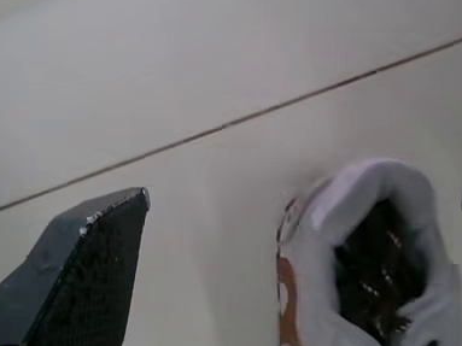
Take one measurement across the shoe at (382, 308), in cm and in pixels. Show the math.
Real size: about 5.9 cm
Edge pixels: (280, 308), (460, 308)
Size in the image = 460 - 280 = 180 px
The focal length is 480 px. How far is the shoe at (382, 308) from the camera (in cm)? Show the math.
Distance = focal length * real size / size in the image = 480 * 5.9 / 180 = 15.7 cm
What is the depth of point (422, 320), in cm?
14.1
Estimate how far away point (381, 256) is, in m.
0.153
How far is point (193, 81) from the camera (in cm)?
21.3
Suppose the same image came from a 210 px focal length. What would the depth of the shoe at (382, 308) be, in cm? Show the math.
Distance = focal length * real size / size in the image = 210 * 5.9 / 180 = 6.9 cm
